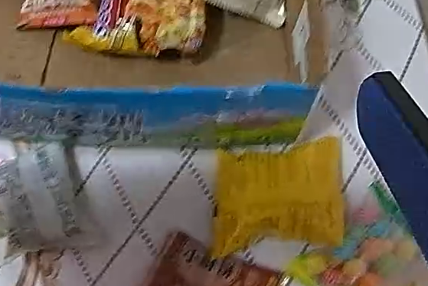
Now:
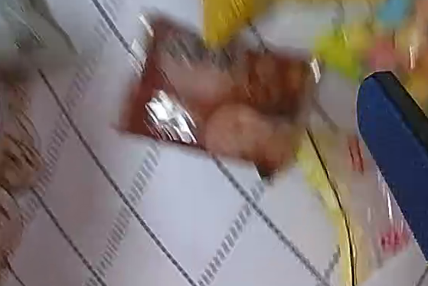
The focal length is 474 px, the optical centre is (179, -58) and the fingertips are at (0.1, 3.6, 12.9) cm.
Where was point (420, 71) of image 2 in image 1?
out of view
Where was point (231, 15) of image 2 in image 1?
[234, 242]
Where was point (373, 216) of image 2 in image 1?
out of view
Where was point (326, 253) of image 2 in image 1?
out of view
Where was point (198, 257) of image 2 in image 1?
out of view
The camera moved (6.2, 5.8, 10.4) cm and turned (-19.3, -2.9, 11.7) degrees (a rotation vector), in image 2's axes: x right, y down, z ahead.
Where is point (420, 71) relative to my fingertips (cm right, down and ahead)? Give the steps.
In image 1: out of view, so can't triangulate
Depth ≈ 21.8 cm
Right of the camera ≈ 12.6 cm
Down from the camera ≈ 6.7 cm
Offset = (right, down, depth) - fingertips = (12.6, 6.7, 21.8) - (0.1, 3.6, 12.9) = (12.5, 3.1, 8.9) cm
Between the fingers? no
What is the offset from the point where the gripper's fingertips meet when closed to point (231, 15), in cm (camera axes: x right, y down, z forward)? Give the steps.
In image 1: (234, 242)
Lens distortion: too large to triangulate
Depth ≈ 24.2 cm
Right of the camera = (x - centre x) · depth / focal length = (231 - 179) · 24.2 / 474 = 2.7 cm
Down from the camera = (y - centre y) · depth / focal length = (15 - (-58)) · 24.2 / 474 = 3.7 cm
Offset = (right, down, depth) - fingertips = (2.7, 3.7, 24.2) - (0.1, 3.6, 12.9) = (2.6, 0.1, 11.3) cm
Between the fingers? no
